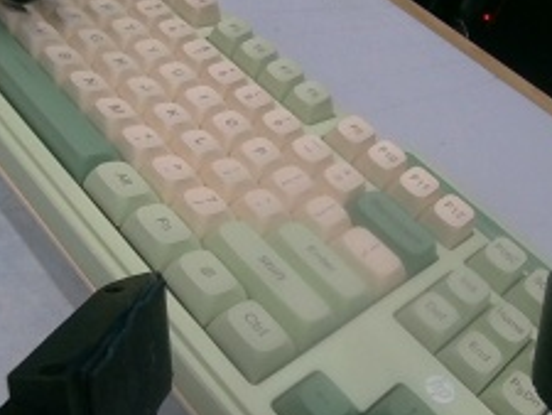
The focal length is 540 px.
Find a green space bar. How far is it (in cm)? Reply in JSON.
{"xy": [82, 148], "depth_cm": 18.3}
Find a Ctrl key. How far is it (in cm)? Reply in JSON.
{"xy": [244, 330], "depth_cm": 15.5}
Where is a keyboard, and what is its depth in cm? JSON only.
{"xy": [195, 168], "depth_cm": 20.0}
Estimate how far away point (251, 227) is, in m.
0.188
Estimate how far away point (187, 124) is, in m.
0.210
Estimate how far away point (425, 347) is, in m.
0.178
